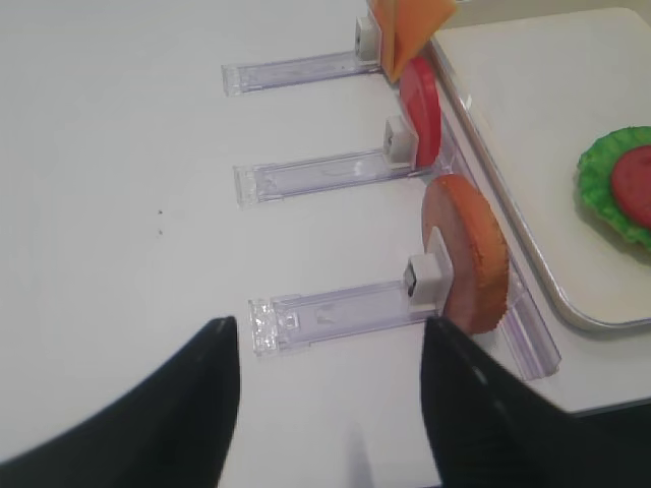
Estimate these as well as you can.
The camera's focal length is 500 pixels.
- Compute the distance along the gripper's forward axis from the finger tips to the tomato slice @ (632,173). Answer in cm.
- 25.0 centimeters
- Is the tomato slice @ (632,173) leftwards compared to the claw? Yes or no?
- No
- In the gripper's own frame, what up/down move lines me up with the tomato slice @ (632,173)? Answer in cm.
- Down by 3.1 centimeters
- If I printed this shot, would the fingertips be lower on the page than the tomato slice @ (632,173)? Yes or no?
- Yes
